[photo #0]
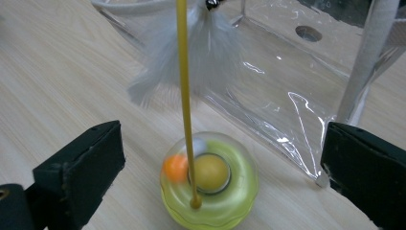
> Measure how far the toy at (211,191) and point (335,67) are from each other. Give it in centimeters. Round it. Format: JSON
{"answer_cm": 31}
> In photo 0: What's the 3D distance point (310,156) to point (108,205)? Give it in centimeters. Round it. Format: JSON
{"answer_cm": 23}
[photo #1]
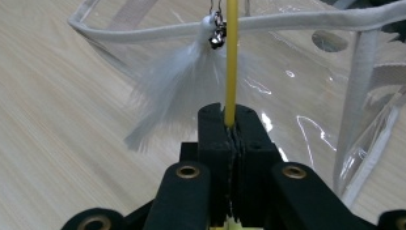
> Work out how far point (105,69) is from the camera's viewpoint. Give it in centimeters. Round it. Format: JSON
{"answer_cm": 36}
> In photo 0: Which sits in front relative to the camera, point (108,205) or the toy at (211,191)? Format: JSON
{"answer": "toy at (211,191)"}
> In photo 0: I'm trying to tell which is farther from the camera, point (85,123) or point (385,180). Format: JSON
{"answer": "point (85,123)"}
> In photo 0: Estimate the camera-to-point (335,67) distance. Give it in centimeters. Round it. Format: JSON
{"answer_cm": 34}
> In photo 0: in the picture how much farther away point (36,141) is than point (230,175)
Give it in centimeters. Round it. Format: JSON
{"answer_cm": 7}
